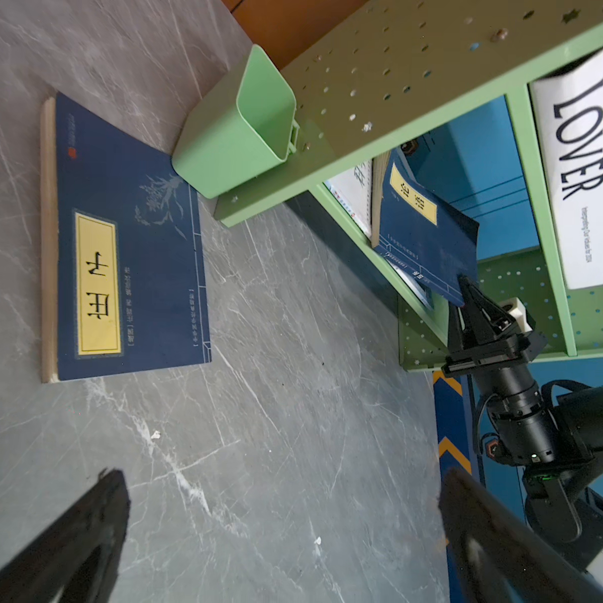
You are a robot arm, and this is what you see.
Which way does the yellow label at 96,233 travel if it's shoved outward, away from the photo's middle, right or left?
Left
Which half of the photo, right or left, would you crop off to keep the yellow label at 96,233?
Right
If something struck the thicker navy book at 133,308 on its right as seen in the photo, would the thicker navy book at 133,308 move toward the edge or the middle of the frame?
The edge
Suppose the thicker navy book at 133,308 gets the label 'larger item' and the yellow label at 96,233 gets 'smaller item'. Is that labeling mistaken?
No
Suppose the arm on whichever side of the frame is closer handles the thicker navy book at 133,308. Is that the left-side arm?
Yes
